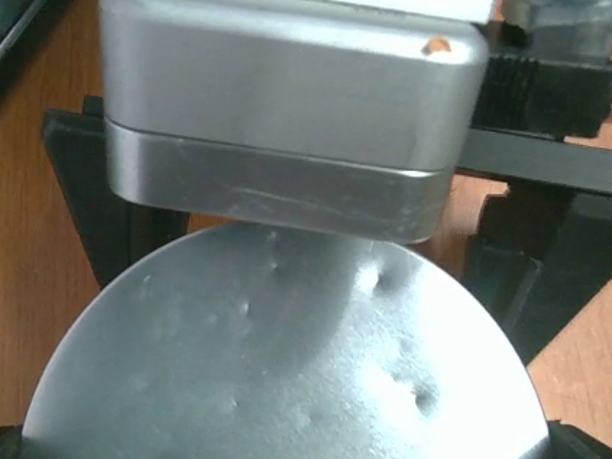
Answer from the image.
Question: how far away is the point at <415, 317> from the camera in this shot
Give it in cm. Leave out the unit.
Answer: 8.9

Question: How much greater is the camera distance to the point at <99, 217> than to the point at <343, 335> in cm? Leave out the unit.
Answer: 4.3

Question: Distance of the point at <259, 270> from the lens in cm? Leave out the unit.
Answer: 9.0

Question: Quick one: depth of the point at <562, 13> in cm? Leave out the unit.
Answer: 6.9

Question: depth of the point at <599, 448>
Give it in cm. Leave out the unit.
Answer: 8.2

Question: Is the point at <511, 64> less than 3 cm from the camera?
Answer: No.

